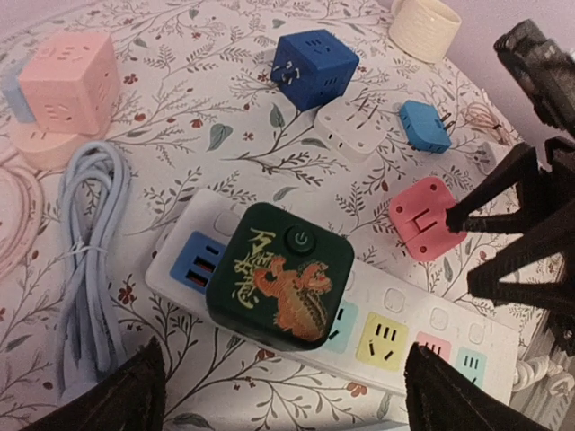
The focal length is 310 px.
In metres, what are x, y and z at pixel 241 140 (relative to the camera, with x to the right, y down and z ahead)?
(-0.039, -0.063, 0.265)

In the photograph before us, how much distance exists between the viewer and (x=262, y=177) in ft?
0.831

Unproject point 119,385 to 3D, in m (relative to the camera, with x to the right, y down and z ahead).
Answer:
(-0.044, 0.046, 0.064)

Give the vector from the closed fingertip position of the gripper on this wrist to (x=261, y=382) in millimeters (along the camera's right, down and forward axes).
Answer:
(-16, 62, 89)

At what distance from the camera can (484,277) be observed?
12.9 cm

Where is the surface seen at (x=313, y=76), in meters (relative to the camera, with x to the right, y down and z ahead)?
(0.025, -0.121, 0.256)

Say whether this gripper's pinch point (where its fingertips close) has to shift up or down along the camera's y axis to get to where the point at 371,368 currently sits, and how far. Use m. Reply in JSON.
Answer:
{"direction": "down", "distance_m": 0.048}

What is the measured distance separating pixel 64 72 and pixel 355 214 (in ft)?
0.822

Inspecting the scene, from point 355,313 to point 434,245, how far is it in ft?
0.324

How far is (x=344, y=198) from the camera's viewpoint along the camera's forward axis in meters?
0.261

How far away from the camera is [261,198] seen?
0.244 meters

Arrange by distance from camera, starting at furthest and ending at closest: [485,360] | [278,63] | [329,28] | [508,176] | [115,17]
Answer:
1. [329,28]
2. [115,17]
3. [278,63]
4. [485,360]
5. [508,176]

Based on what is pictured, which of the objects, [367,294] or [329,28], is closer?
[367,294]

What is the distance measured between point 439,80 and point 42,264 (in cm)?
53.2

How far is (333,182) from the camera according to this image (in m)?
0.266

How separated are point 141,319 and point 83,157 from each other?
0.456 ft

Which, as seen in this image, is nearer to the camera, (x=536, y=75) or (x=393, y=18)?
(x=536, y=75)

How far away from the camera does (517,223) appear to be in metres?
0.177

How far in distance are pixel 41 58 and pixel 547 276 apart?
0.557 metres

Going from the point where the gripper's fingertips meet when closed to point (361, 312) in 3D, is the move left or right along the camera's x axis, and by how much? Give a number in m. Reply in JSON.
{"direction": "right", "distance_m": 0.050}

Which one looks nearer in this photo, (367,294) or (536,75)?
(536,75)

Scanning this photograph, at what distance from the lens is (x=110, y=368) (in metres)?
0.150

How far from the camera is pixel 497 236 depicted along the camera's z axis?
0.286m

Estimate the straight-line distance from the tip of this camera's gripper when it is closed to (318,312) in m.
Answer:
0.035

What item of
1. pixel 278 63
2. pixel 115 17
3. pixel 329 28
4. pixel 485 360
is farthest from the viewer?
pixel 329 28

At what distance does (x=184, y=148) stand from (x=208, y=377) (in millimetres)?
182

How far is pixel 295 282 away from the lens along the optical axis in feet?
0.421
